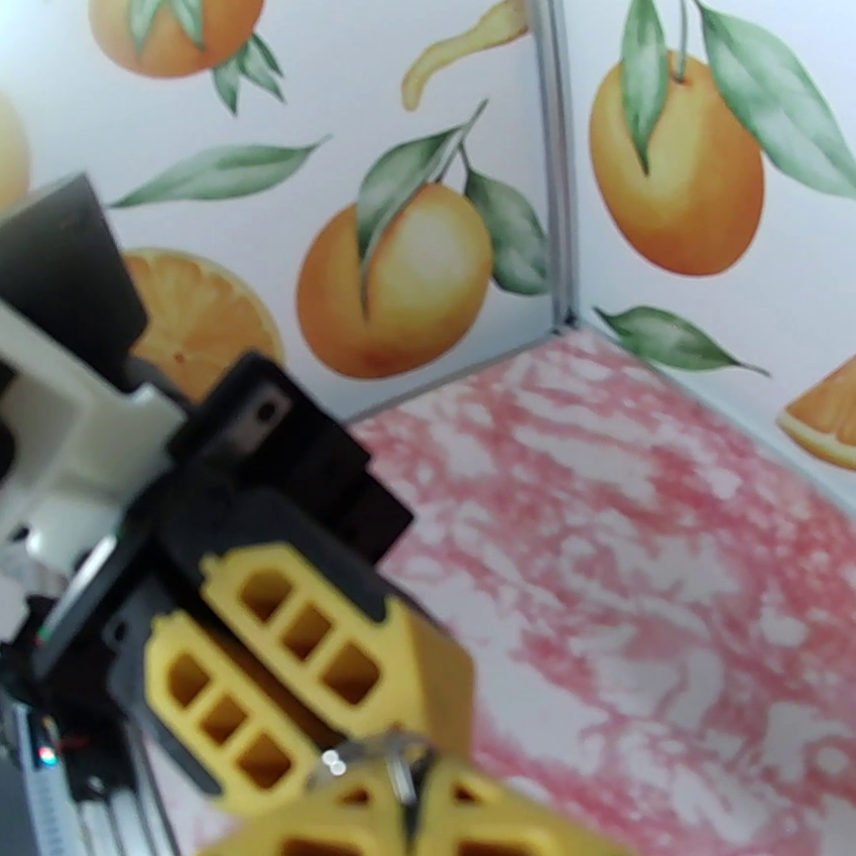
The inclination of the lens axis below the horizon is 38°.
